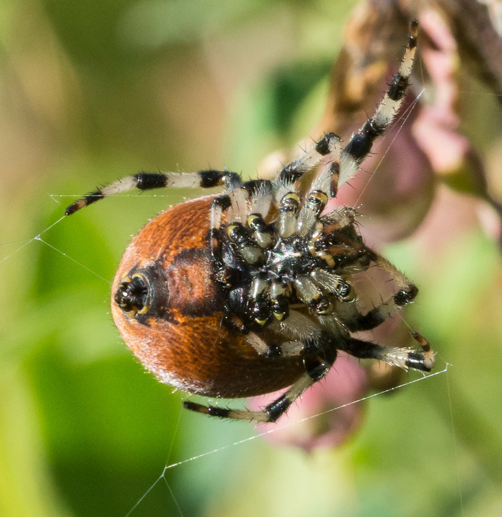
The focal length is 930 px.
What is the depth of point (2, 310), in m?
0.085
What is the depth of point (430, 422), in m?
0.082
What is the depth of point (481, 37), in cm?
6.2
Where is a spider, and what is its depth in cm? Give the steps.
Position in the image: (259, 275)
Opposite edges: (142, 363), (417, 33)
Apparent size = √((417 − 142)² + (363 − 33)²) = 430 px
True size ≈ 2.7 cm
Depth = focal length × true size ÷ apparent size = 930 × 2.7 ÷ 430 = 5.8 cm
